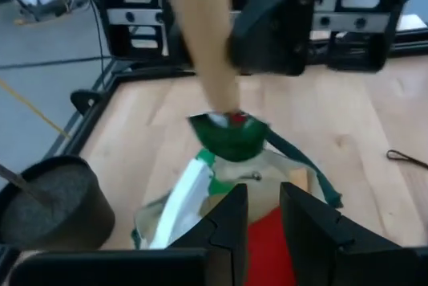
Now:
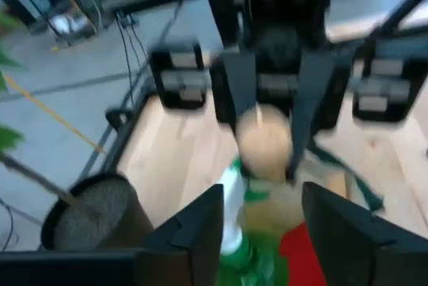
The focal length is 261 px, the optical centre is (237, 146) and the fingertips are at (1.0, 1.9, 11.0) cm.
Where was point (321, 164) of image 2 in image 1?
[285, 158]
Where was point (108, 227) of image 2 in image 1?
[64, 214]
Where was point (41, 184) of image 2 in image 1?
out of view
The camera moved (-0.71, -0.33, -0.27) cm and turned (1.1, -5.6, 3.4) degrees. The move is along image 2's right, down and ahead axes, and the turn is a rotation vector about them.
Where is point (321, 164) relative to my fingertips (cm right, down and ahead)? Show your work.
Match in image 1: (285, 158)
Lens distortion: small
Corrected for the turn = (285, 158) rotated by (-1.1, 5.6, -3.4) degrees = (313, 160)
Disparity in x = 313 - 321 = -8 px, too small to triangulate
Depth by eye ~ 23.9 cm
Right of the camera = (x - centre x) * depth / focal length = (321 - 237) * 23.9 / 261 = 7.7 cm
Down from the camera = (y - centre y) * depth / focal length = (164 - 146) * 23.9 / 261 = 1.6 cm
From the fingertips = (right, down, depth) - fingertips = (7.7, 1.6, 23.9) - (1.0, 1.9, 11.0) = (6.7, -0.3, 12.9) cm
Would the fingertips close on that exact spot? no
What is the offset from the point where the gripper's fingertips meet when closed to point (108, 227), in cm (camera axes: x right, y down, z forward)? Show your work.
Match in image 1: (64, 214)
Lens distortion: small
Corrected for the turn = (64, 214) rotated by (-1.1, 5.6, -3.4) degrees = (102, 224)
Disparity in x = 102 - 108 = -6 px, too small to triangulate
Depth by eye ~ 30.7 cm
Right of the camera = (x - centre x) * depth / focal length = (108 - 237) * 30.7 / 261 = -15.2 cm
Down from the camera = (y - centre y) * depth / focal length = (227 - 146) * 30.7 / 261 = 9.5 cm
From the fingertips = (right, down, depth) - fingertips = (-15.2, 9.5, 30.7) - (1.0, 1.9, 11.0) = (-16.2, 7.6, 19.7) cm
Would the fingertips close on that exact spot? no
